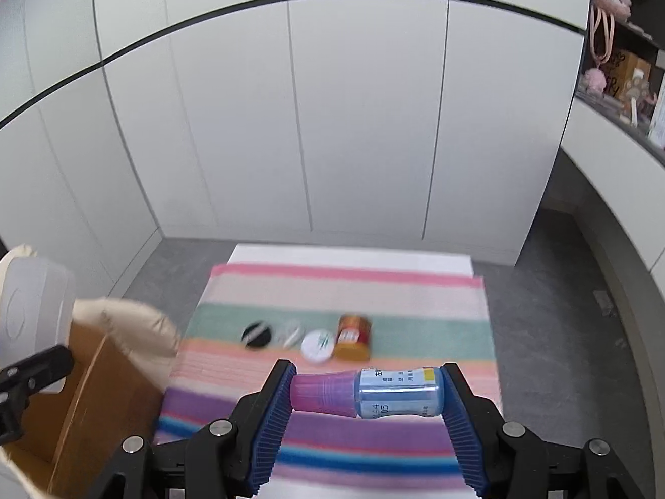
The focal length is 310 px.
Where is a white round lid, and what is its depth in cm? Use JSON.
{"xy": [318, 346], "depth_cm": 50.9}
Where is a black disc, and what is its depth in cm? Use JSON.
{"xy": [256, 335], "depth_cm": 52.2}
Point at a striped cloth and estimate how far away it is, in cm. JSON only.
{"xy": [361, 292], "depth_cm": 60.6}
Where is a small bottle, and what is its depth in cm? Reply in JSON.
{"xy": [369, 392], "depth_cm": 9.9}
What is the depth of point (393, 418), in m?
0.444
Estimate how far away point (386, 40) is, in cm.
69.5
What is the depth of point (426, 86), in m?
0.794
